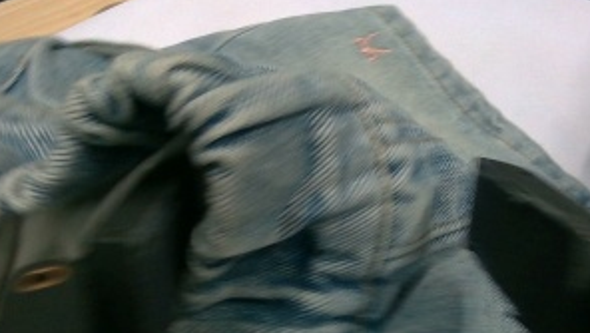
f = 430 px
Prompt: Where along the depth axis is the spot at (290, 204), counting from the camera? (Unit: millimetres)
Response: 99

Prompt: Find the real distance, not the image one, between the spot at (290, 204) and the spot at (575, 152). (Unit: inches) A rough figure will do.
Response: 8

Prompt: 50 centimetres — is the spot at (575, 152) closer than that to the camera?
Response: Yes.

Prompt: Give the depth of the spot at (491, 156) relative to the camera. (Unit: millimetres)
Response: 224

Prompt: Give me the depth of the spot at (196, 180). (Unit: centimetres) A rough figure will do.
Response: 9

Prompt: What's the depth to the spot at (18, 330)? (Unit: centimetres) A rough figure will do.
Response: 5

